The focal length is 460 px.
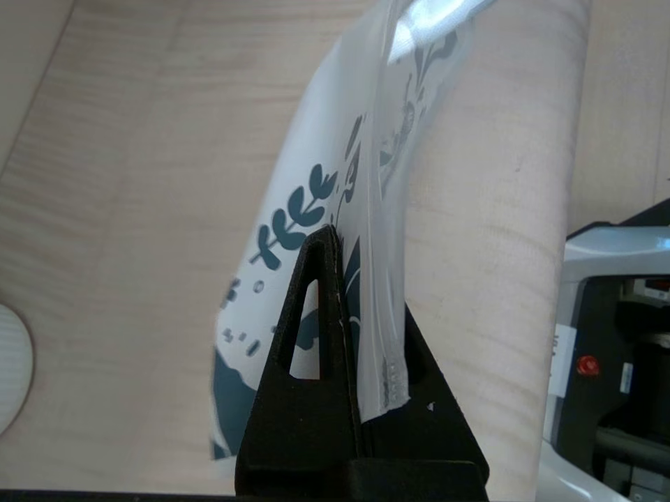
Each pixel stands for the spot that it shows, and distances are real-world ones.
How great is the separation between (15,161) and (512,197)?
321 millimetres

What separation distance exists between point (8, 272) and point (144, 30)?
0.627ft

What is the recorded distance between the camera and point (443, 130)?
255 millimetres

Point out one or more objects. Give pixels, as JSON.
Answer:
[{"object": "printed bag", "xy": [333, 174]}]

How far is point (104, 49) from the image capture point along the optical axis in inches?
12.44

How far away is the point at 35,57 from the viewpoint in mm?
312

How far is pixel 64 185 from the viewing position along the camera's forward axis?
28.8 centimetres

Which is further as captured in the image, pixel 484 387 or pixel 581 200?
pixel 581 200

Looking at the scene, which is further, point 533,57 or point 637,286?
point 637,286

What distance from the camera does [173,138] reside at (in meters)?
0.285

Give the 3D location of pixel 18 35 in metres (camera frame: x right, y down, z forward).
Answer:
(-0.218, -0.149, 0.297)

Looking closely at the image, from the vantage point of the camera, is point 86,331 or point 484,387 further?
point 86,331

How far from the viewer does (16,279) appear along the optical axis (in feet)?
0.895

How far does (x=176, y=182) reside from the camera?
0.275 m

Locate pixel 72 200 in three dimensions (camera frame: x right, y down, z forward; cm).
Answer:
(-17.1, -3.3, 28.3)

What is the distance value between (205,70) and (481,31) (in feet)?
0.562

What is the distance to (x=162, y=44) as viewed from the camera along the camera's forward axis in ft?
1.011

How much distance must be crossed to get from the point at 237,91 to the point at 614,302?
67.3 cm
